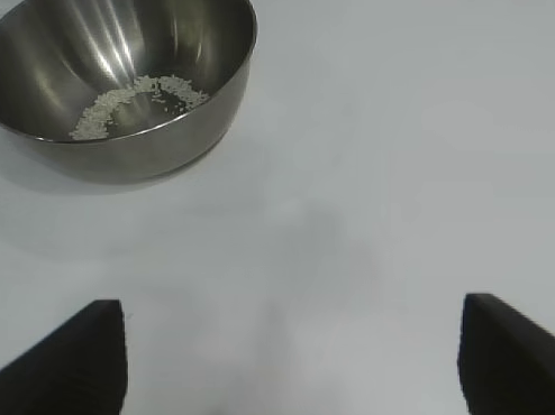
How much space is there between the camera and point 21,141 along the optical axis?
37.8 cm

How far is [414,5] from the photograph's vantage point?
1.970 feet

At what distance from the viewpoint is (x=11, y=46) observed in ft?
1.456

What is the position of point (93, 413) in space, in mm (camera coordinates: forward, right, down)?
(105, -33, 37)

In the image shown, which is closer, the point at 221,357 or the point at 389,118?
the point at 221,357

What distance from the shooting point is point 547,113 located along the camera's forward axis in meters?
0.487

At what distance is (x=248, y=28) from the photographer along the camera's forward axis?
455 millimetres

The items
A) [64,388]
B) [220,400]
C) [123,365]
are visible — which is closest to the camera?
[64,388]

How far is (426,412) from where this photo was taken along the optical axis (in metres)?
0.331

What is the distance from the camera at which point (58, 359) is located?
0.093 metres

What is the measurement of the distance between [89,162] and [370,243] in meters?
0.201

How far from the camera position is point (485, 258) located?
1.297ft

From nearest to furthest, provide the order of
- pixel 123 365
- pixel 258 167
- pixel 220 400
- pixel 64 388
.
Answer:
pixel 64 388
pixel 123 365
pixel 220 400
pixel 258 167

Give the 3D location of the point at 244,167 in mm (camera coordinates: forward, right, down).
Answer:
(456, -26, -32)

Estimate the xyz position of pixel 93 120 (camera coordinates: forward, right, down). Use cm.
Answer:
(48.7, -15.5, -7.4)

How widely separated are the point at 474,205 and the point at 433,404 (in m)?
0.156

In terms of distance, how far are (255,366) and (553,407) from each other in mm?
278

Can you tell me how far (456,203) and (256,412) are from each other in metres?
0.210

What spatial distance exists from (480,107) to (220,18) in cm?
23.5

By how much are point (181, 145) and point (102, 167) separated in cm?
5.6

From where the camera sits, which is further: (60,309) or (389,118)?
(389,118)

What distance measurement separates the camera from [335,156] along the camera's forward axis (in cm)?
46.1

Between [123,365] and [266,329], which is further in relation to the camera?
[266,329]
